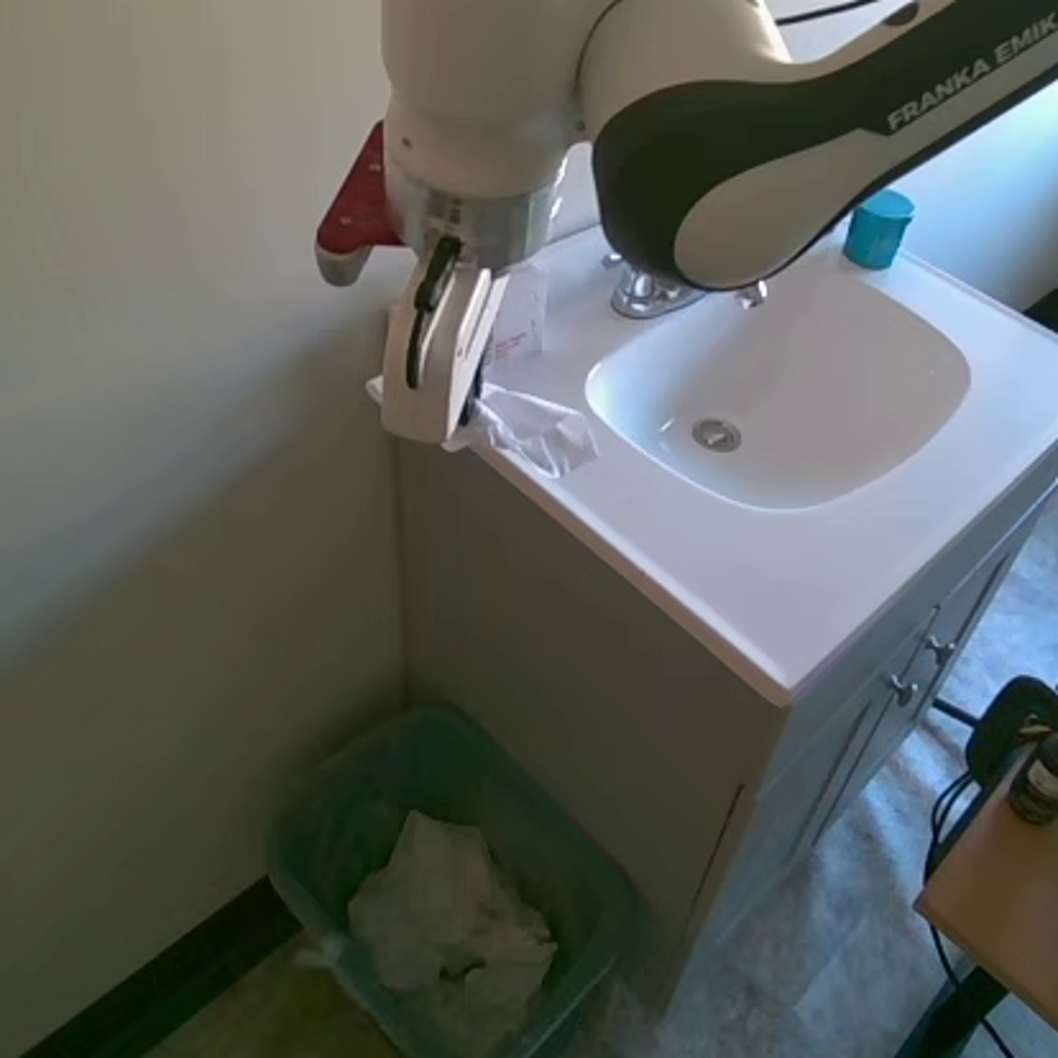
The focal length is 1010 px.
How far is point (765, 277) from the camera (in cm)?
43.9
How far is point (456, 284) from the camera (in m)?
0.508
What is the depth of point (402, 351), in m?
0.490
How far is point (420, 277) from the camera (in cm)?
50.6
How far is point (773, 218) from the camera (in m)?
0.406
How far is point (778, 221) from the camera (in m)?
0.408
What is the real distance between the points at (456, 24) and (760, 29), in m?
0.138
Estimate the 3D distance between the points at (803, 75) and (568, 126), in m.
0.131
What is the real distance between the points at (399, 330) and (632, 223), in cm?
14.4
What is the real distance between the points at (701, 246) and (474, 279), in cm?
15.3
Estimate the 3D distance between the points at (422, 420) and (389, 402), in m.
0.019
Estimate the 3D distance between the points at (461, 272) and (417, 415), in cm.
7.6
